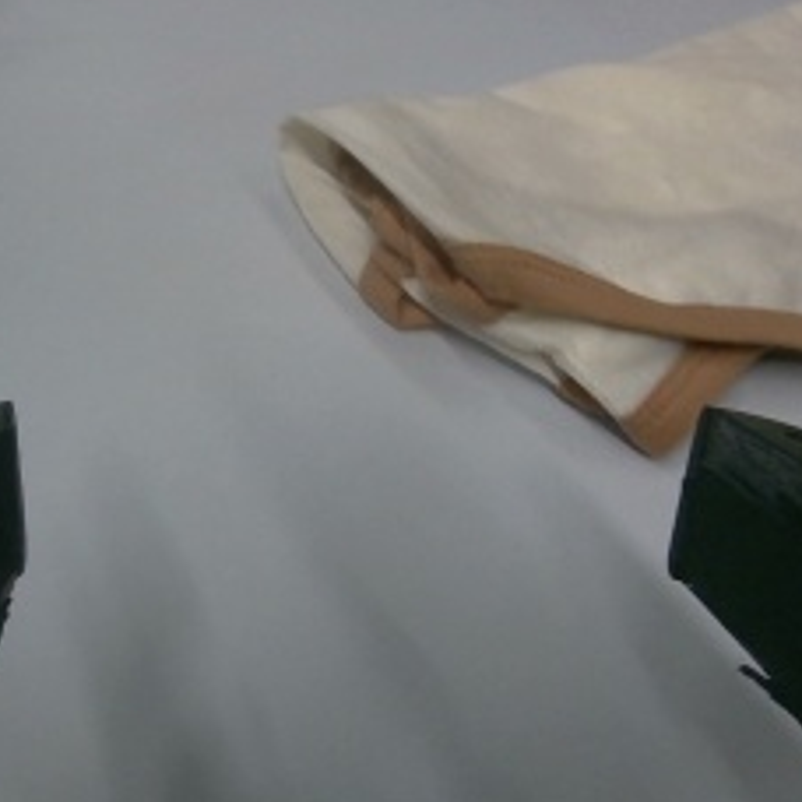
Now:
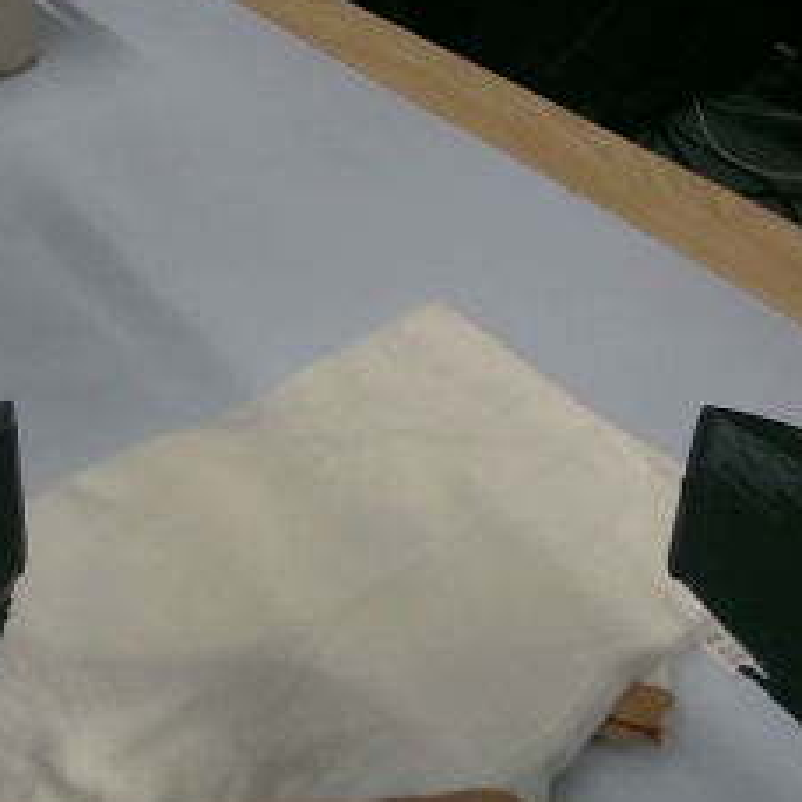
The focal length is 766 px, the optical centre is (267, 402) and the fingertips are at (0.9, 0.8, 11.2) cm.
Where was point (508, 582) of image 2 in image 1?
out of view
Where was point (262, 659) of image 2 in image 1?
[740, 220]
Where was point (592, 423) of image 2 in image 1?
out of view
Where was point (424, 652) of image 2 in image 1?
out of view
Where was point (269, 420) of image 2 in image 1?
[680, 64]
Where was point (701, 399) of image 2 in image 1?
out of view
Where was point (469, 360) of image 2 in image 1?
out of view
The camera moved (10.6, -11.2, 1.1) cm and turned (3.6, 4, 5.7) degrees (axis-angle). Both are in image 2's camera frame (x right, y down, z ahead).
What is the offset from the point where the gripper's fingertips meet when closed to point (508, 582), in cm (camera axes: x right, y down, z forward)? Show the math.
In image 1: out of view, so can't triangulate
Depth ≈ 21.1 cm
Right of the camera = (x − centre x) × depth / focal length = (508 − 267) × 21.1 / 766 = 6.6 cm
Down from the camera = (y − centre y) × depth / focal length = (582 − 402) × 21.1 / 766 = 5.0 cm
Offset = (right, down, depth) − fingertips = (6.6, 5.0, 21.1) − (0.9, 0.8, 11.2) = (5.7, 4.2, 9.9) cm
Between the fingers? no
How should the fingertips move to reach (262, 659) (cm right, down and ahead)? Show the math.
In image 1: (740, 220)
Lens distortion: small
With the camera's turn undone = (740, 220) rotated by (-3.6, -4, -5.7) degrees = (646, 235)
Disparity in y = 235 − 659 = -424 px
Pixels from centre = 235 − 402 = -167 px
Depth = (focal length × move down − pixels from centre × move ahead) / disparity = (766 × (-11.2) − (-167) × 1.1) / (-424) = (-8579.2 − (-183.7)) / (-424) = -8395.5 / (-424) = 19.8 cm
Right of the camera = (x − centre x) × depth / focal length = (262 − 267) × 19.8 / 766 = -0.1 cm
Down from the camera = (y − centre y) × depth / focal length = (659 − 402) × 19.8 / 766 = 6.6 cm
Offset = (right, down, depth) − fingertips = (-0.1, 6.6, 19.8) − (0.9, 0.8, 11.2) = (-1.0, 5.8, 8.6) cm
Between the fingers? no
